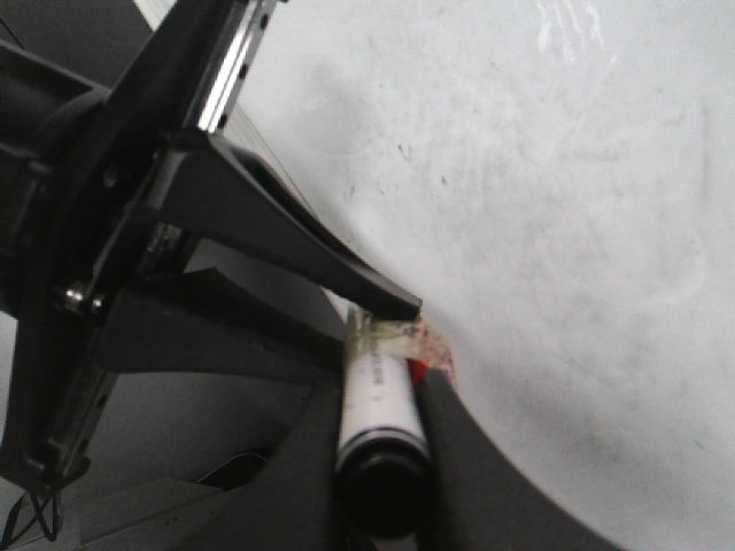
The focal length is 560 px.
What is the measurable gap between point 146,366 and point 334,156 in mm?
143

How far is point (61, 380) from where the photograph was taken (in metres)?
0.161

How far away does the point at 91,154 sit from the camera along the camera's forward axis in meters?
0.135

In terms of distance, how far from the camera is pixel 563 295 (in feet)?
0.631

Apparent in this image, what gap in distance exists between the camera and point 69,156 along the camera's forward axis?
13.6 cm

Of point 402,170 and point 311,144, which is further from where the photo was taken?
point 311,144

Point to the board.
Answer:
(551, 173)

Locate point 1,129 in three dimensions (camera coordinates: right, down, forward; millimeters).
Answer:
(-92, -33, 140)

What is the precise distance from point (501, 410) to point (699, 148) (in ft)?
0.368

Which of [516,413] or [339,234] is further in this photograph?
[339,234]

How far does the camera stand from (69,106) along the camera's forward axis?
0.138m

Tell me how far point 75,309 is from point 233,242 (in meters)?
0.046

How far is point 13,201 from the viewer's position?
0.441 feet

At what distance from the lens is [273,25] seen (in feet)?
0.953

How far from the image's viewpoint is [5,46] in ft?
0.477

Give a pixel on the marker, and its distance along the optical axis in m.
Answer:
(386,389), 0.100 m

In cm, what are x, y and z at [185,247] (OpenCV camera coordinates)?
(-5.4, -0.5, 16.3)

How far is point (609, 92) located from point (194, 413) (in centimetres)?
105.1

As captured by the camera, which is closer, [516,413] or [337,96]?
[516,413]
